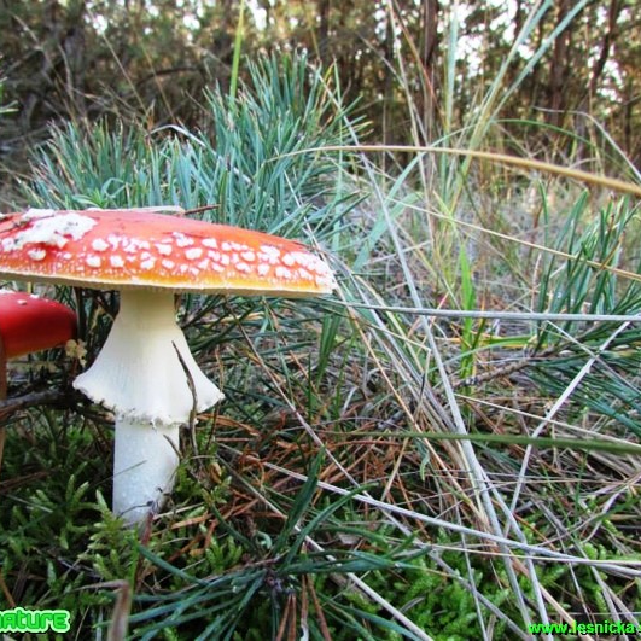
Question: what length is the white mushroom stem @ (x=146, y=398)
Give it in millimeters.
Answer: It measures roughly 93 mm.

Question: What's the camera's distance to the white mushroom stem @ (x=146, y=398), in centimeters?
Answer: It's roughly 25.7 cm from the lens.

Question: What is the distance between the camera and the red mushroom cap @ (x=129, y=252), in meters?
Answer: Around 0.195 m.

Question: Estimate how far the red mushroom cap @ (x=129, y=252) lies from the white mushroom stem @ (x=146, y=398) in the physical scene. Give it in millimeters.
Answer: Best guess: 81 mm.

